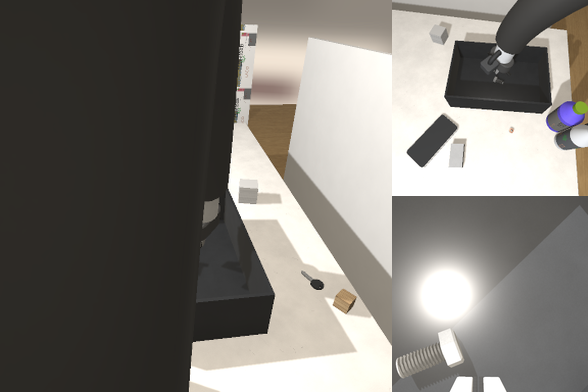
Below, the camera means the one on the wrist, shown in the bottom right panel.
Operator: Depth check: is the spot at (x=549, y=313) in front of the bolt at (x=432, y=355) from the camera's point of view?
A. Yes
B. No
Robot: B. No
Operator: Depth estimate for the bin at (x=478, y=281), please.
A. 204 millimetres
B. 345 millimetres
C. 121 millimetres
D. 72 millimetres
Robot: C. 121 millimetres
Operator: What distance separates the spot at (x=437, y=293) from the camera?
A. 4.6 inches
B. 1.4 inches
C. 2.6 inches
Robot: A. 4.6 inches
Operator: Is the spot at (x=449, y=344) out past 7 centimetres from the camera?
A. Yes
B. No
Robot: A. Yes
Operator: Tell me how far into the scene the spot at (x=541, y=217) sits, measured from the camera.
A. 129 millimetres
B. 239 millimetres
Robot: A. 129 millimetres
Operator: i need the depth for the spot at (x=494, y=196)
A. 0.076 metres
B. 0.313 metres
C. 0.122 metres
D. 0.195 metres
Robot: C. 0.122 metres
